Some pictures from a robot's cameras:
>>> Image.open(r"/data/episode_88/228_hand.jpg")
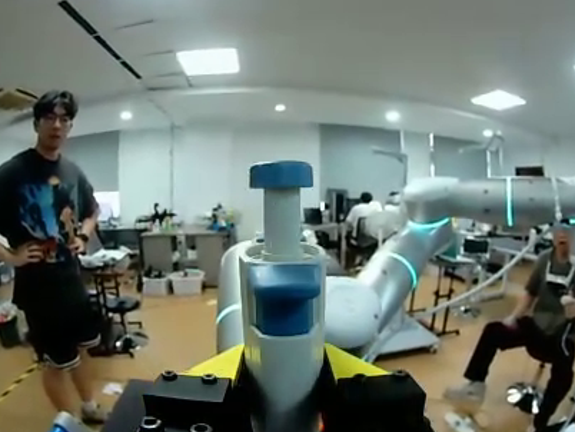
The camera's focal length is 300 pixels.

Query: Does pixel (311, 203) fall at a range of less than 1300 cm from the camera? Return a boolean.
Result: True
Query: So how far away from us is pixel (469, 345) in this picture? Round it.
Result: 213 cm.
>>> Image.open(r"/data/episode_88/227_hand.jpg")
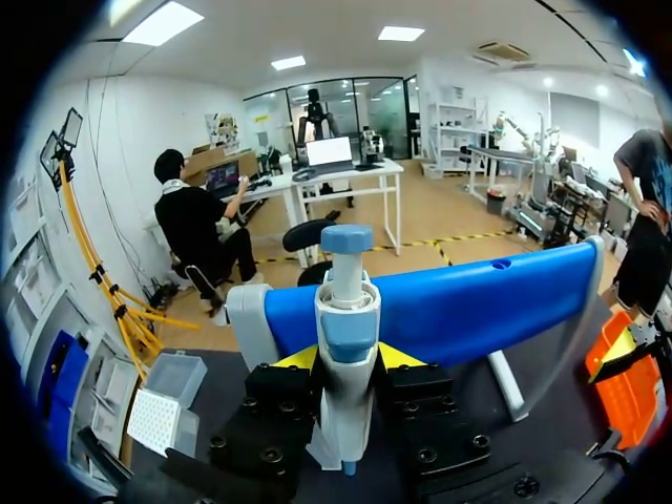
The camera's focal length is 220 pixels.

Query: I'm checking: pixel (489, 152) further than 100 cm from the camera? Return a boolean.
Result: True
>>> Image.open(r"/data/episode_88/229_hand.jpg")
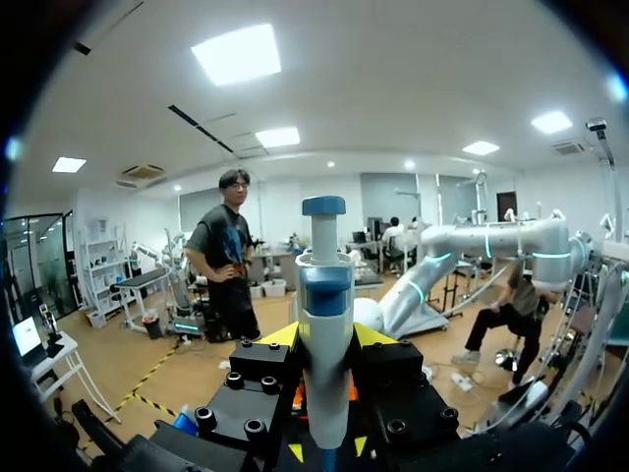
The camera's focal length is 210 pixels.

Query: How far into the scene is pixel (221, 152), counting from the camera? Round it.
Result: 296 cm.
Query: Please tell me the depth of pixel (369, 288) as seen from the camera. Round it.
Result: 175 cm.
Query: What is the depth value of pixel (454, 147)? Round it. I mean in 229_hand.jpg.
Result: 310 cm.
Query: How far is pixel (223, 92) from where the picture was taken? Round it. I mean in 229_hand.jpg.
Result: 139 cm.
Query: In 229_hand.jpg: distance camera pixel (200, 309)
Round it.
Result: 235 cm.
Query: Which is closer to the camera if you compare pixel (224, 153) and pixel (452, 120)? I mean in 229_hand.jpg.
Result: Pixel (452, 120).
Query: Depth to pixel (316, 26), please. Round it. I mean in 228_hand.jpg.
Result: 216 cm.
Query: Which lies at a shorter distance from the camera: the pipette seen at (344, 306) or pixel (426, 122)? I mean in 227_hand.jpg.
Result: The pipette seen at (344, 306).
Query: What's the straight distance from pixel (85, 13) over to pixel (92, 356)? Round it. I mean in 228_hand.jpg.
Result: 265 cm.
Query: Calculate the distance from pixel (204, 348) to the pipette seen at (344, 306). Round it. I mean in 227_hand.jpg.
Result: 167 cm.
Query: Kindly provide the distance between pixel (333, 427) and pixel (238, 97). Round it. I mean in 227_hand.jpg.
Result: 591 cm.
